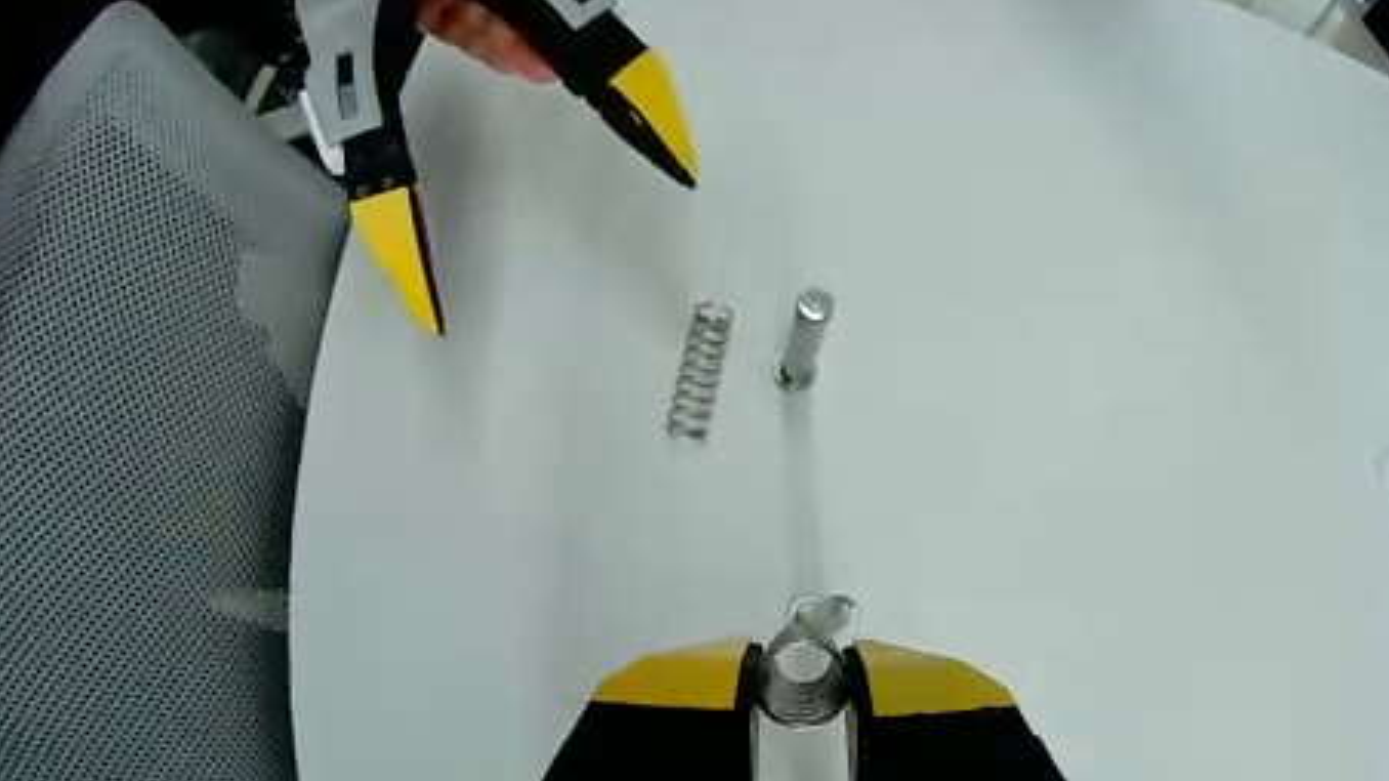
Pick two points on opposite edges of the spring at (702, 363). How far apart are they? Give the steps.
Real size ≈ 5.6 cm
Endpoints: (686, 438), (715, 306)
Apparent size = √((715 - 686)² + (438 - 306)²) = 135 px
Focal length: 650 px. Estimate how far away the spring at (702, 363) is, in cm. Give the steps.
Distance from the camera = focal length · real size / apparent size = 650 · 5.6 / 135 = 27.0 cm
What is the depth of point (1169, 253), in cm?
32.3
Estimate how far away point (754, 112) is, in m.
0.322
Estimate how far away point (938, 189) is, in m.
0.315
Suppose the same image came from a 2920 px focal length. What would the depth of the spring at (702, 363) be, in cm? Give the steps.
Distance from the camera = focal length · real size / apparent size = 2920 · 5.6 / 135 = 121.1 cm
